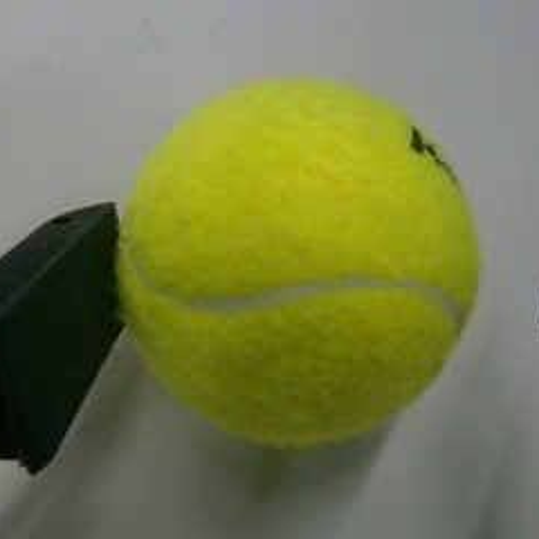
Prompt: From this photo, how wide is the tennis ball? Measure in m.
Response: 0.056 m.

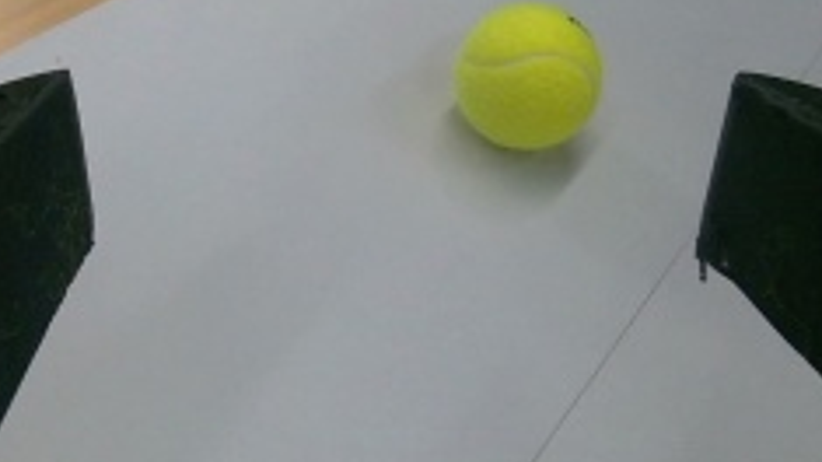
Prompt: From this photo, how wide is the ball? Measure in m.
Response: 0.063 m.

